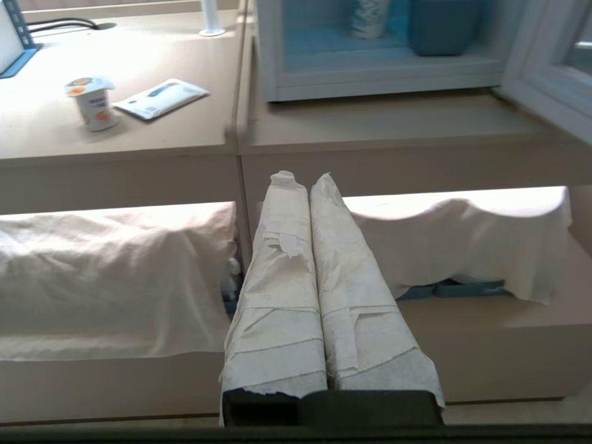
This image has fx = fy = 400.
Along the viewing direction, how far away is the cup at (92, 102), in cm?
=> 53.8 centimetres
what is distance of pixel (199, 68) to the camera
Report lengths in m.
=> 0.735 metres
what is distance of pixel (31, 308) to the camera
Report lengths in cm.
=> 86.1 centimetres
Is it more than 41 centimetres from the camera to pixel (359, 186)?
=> yep
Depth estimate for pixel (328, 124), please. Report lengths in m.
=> 0.568 metres
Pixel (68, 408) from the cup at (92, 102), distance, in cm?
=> 89.0 centimetres
